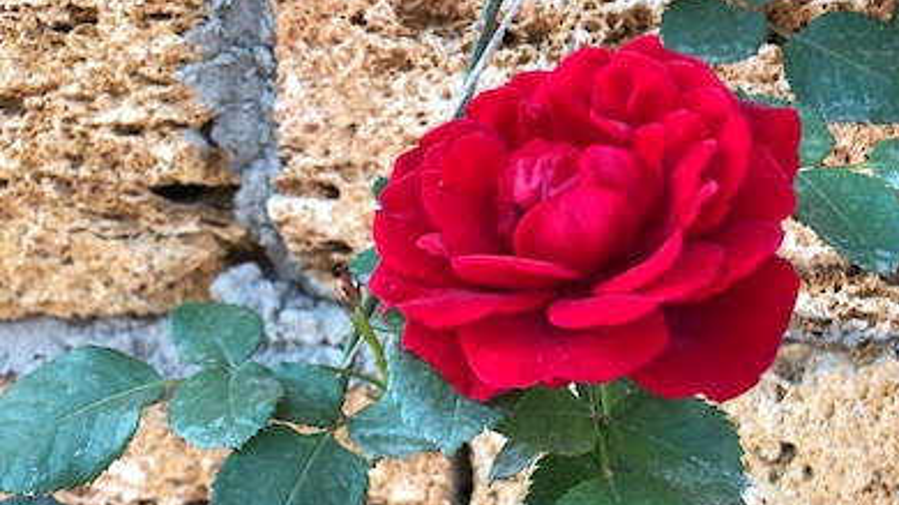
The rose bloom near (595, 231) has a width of 81mm.
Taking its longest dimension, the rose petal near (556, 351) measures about 37mm.
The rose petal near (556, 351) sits 391mm from the camera.
